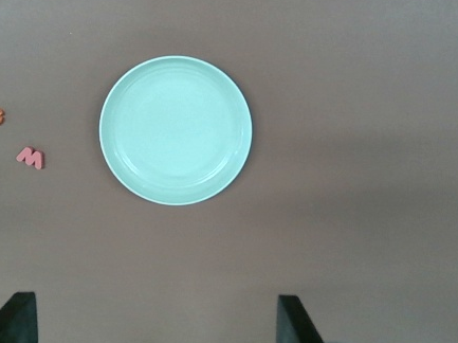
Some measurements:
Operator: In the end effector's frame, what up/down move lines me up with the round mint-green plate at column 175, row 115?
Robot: Up by 2.6in.
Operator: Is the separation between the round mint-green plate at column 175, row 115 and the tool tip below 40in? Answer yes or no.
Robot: Yes.
